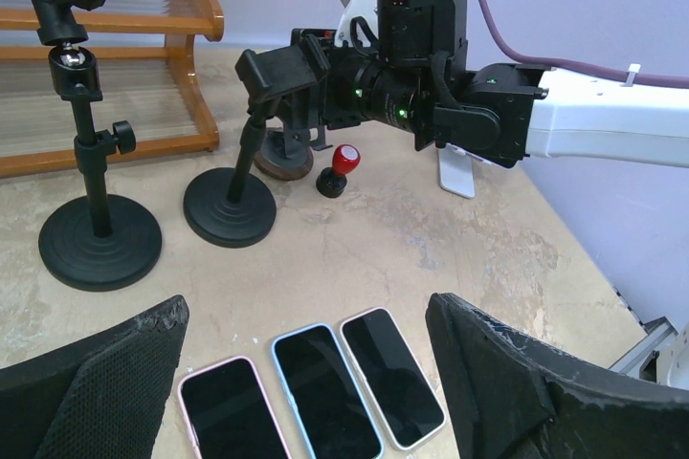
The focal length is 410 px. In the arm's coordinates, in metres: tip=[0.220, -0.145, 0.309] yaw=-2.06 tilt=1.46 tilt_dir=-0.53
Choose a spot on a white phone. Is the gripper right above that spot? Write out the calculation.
White phone: pixel (411, 413)
Where the gripper would land: (213, 435)
Offset right in the image: about 0.206 m
Offset up in the image: about 0.034 m
Image right, in the arm's axes = (cos(yaw), sin(yaw)) = (cos(-2.06), sin(-2.06)) = (-0.470, -0.883)
Image up, in the arm's axes = (-sin(yaw), cos(yaw)) = (0.883, -0.470)
Move = offset right * image right + offset up * image up = 0.206 * (-0.470, -0.883) + 0.034 * (0.883, -0.470) = (-0.067, -0.198) m
Target = tip + move = (0.220, -0.145) + (-0.067, -0.198) = (0.153, -0.343) m
Length of the move = sqrt((-0.067)^2 + (-0.198)^2) = 0.209 m
Lined up (within 0.02 m)? 0.209 >= 0.02, so no
